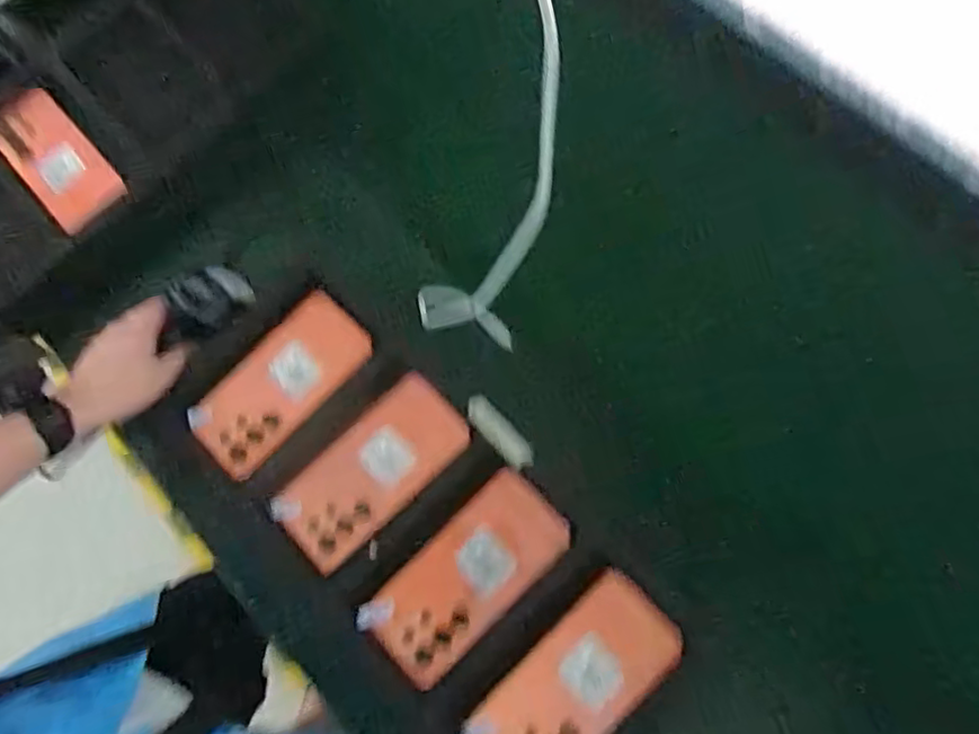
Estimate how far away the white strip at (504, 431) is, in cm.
58.3
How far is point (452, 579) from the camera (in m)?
0.55
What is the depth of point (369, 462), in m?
0.58
